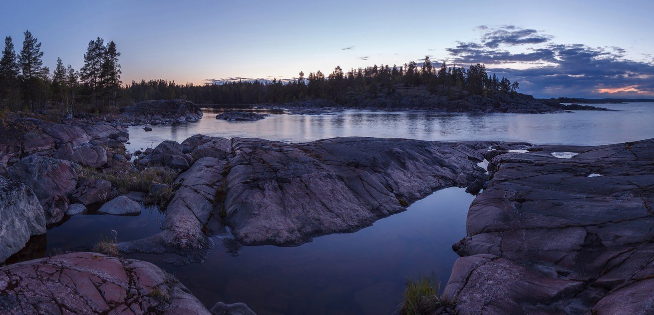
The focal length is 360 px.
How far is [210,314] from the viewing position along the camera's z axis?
580 cm

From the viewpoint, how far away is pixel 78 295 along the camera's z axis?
195 inches

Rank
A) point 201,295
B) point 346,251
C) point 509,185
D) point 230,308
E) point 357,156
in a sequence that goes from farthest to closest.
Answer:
1. point 357,156
2. point 509,185
3. point 346,251
4. point 201,295
5. point 230,308

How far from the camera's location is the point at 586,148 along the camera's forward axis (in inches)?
827

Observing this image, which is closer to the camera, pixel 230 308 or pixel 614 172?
pixel 230 308

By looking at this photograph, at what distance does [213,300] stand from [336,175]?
7.21 m

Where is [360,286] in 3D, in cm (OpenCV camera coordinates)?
(77, 296, 827)

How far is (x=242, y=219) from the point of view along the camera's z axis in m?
10.9

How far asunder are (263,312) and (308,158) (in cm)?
885

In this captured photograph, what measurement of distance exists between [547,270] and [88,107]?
261ft

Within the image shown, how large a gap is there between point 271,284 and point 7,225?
6.74 m

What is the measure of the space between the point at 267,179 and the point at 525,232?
7935 millimetres

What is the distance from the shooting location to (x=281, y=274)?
8.64 meters

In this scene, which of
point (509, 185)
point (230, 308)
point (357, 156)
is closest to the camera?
point (230, 308)

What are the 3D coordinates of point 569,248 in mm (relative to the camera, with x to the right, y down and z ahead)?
(5228, 1962, 7743)

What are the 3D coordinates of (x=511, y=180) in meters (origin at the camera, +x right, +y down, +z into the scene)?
(6.39, 0.81, 12.54)

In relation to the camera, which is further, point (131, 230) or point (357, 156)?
point (357, 156)

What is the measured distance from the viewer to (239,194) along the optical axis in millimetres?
11875

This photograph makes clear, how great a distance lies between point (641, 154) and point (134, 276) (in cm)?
1877

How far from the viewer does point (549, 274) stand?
279 inches

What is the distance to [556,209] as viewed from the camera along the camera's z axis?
945 cm

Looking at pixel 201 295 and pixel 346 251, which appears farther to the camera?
pixel 346 251

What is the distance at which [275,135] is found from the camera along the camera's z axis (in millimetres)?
45155
